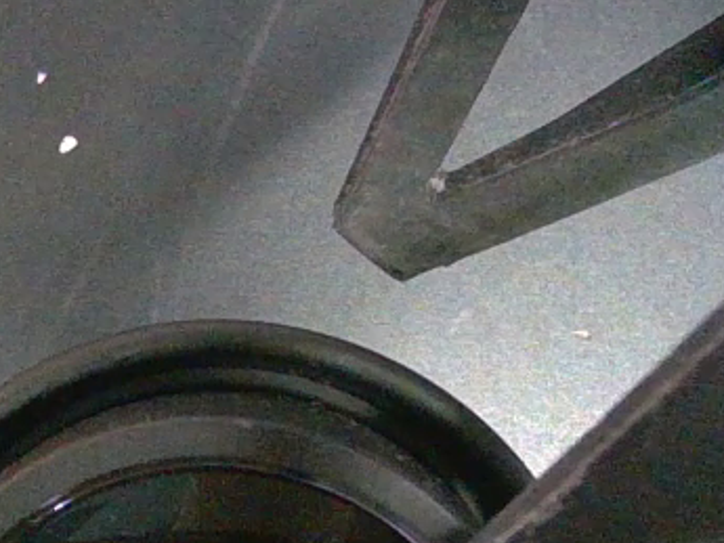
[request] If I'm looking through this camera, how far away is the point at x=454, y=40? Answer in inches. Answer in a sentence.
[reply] The camera's distance to the point at x=454, y=40 comes out to 4.3in.
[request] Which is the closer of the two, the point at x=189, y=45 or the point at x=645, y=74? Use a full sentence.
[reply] The point at x=189, y=45 and the point at x=645, y=74 differ in depth, and the closer of them is the point at x=645, y=74.
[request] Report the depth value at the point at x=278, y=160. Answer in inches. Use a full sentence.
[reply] In camera coordinates, the point at x=278, y=160 has a depth of 8.2in.
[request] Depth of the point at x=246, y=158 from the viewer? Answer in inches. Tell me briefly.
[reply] The depth at the point at x=246, y=158 is 8.1in.
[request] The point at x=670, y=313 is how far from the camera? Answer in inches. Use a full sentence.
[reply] Seen from the camera, the point at x=670, y=313 lies at a depth of 8.8in.
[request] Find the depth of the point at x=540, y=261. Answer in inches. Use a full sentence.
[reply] The distance from the camera to the point at x=540, y=261 is 8.6in.
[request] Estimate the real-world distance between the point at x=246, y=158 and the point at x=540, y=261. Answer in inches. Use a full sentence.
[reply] The distance of the point at x=246, y=158 from the point at x=540, y=261 is about 3.1in.
